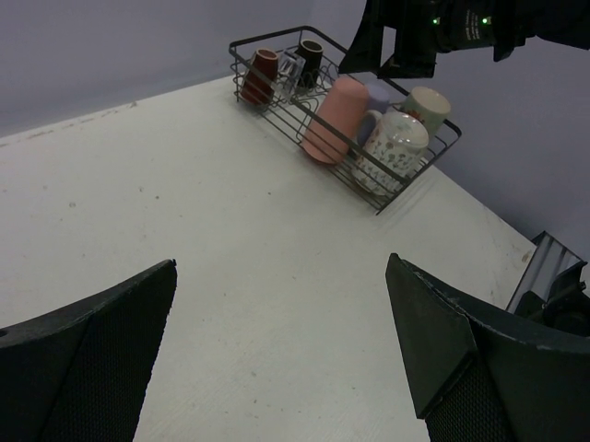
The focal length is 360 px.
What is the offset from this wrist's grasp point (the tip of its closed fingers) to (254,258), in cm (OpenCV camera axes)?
(-5.7, 2.5, 36.2)

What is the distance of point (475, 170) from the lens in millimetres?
794

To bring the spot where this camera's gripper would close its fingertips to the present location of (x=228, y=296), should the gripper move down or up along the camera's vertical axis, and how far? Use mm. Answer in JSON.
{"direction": "down", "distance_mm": 69}

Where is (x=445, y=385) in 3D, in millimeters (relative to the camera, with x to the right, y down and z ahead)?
(37, 41, 90)

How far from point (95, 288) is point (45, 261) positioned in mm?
69

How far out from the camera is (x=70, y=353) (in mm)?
81

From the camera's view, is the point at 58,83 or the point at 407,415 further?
the point at 58,83

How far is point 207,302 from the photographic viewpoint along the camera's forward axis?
1.477ft

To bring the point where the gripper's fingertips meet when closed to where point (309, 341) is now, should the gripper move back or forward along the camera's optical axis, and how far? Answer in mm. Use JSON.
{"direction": "forward", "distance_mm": 311}

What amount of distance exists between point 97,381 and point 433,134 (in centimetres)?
63.7

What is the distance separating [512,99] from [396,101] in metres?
0.24

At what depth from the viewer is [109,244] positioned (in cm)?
45.6

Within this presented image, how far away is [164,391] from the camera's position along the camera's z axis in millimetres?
377

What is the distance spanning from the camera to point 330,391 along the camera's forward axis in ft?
1.41

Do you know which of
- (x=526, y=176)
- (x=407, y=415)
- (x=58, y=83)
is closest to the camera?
(x=407, y=415)

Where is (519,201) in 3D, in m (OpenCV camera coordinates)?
(0.468, -0.048, 0.763)

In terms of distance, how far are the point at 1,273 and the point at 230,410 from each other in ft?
0.97

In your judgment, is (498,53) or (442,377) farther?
(498,53)

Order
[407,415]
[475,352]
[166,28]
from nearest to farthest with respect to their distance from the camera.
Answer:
[475,352] → [407,415] → [166,28]

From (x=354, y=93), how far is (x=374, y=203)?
0.20 metres

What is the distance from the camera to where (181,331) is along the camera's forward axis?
41.9 cm

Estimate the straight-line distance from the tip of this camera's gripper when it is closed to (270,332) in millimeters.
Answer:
324

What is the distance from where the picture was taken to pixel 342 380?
44.1cm

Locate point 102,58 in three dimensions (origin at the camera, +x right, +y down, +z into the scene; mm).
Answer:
(-322, -269, 578)

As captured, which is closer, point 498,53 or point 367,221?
point 498,53

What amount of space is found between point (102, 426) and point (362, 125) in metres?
0.60

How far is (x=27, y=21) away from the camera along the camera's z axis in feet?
1.55
